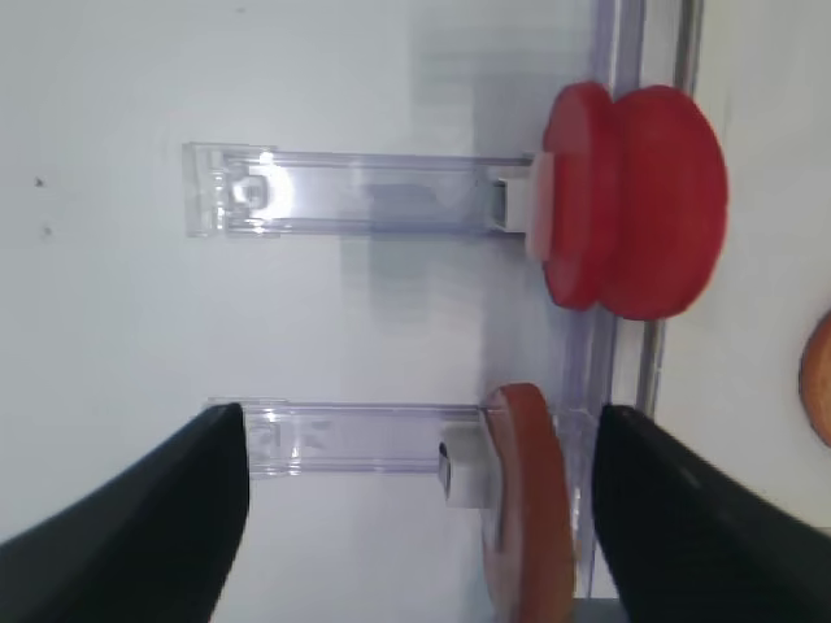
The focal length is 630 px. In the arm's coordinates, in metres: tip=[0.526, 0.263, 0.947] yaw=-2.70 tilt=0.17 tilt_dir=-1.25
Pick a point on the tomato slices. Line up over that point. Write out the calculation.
Tomato slices: at (632, 200)
Where the gripper would land: (408, 270)
Offset right in the image ≈ 0.073 m
Offset up in the image ≈ 0.035 m
Image right, in the arm's axes = (cos(yaw), sin(yaw)) = (cos(-2.70), sin(-2.70)) = (-0.904, -0.427)
Image up, in the arm's axes = (-sin(yaw), cos(yaw)) = (0.427, -0.904)
Move = offset right × image right + offset up × image up = 0.073 × (-0.904, -0.427) + 0.035 × (0.427, -0.904) = (-0.051, -0.063) m
New position = tip + move = (0.526, 0.263) + (-0.051, -0.063) = (0.475, 0.200) m
Length of the move = √((-0.051)² + (-0.063)²) = 0.081 m
Already lined up (within 0.02 m)? 0.081 ≥ 0.02, so no
